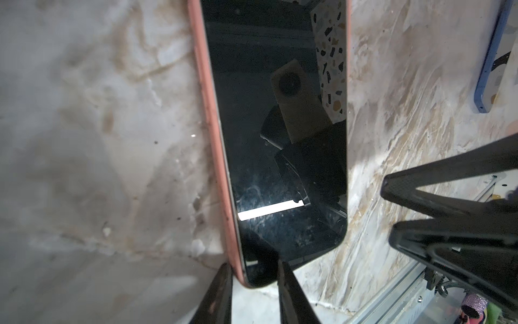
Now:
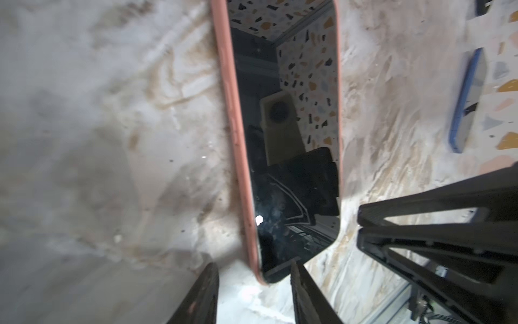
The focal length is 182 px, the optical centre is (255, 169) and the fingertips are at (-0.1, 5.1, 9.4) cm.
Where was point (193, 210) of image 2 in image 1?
[188, 195]
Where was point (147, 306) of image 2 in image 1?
[151, 297]
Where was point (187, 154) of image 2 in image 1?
[174, 133]
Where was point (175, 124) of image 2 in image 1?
[155, 99]
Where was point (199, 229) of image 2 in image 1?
[197, 215]
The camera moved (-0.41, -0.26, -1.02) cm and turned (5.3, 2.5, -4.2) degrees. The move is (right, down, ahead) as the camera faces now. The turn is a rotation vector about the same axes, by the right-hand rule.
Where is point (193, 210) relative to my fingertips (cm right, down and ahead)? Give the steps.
In image 1: (188, 195)
Lens distortion: small
With the camera's turn undone = (188, 195) rotated by (-5.3, -2.5, 4.2) degrees = (175, 208)
Disparity in x = 175 − 193 = -18 px
Pixels from centre = 175 − 255 = -80 px
Depth = (focal length × move right − pixels from centre × move ahead) / disparity = (182 × (-0.41) − (-80) × (-1.02)) / (-18) = (-74.62 − 81.6) / (-18) = -156.22 / (-18) = 8.7 cm
Right of the camera ≈ -2.9 cm
Down from the camera ≈ 1.8 cm
From the fingertips = (right, down, depth) − fingertips = (-2.9, 1.8, 8.7) − (-0.1, 5.1, 9.4) = (-2.8, -3.3, -0.7) cm
Would the fingertips close on that exact spot? no
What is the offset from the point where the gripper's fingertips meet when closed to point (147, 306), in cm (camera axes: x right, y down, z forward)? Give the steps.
In image 1: (151, 297)
Lens distortion: small
With the camera's turn undone = (151, 297) rotated by (-5.3, -2.5, 4.2) degrees = (121, 319)
Disparity in x = 121 − 147 = -26 px
Pixels from centre = 121 − 255 = -134 px
Depth = (focal length × move right − pixels from centre × move ahead) / disparity = (182 × (-0.41) − (-134) × (-1.02)) / (-26) = (-74.62 − 136.68) / (-26) = -211.3 / (-26) = 8.1 cm
Right of the camera ≈ -4.8 cm
Down from the camera ≈ 5.7 cm
From the fingertips = (right, down, depth) − fingertips = (-4.8, 5.7, 8.1) − (-0.1, 5.1, 9.4) = (-4.7, 0.6, -1.3) cm
Would the fingertips close on that exact spot? maybe
